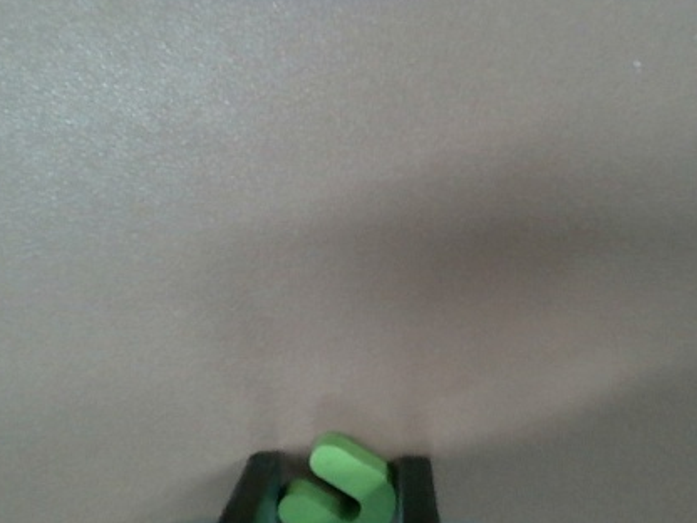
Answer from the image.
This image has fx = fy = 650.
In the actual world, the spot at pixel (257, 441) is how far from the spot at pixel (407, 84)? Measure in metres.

approx. 0.09 m

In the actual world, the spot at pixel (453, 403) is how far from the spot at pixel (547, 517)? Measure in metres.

approx. 0.04 m

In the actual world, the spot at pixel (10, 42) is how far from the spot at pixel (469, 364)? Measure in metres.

approx. 0.13 m

